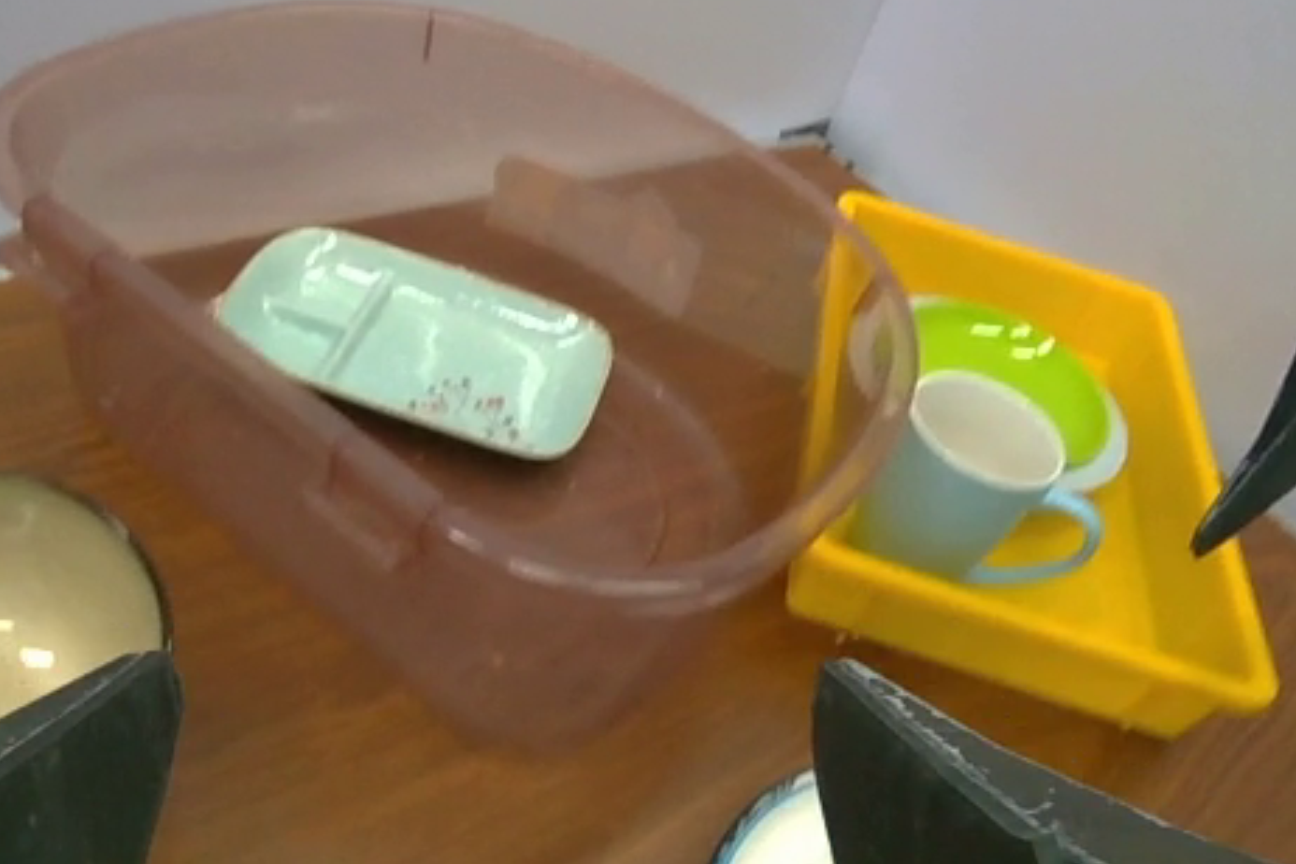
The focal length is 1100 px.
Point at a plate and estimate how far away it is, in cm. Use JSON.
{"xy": [399, 332], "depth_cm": 64.8}
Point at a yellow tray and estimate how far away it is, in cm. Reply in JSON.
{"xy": [1129, 618], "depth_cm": 62.8}
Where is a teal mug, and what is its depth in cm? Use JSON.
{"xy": [977, 458], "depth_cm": 54.9}
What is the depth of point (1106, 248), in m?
0.841
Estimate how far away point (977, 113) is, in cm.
90.3
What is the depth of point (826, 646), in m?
0.571
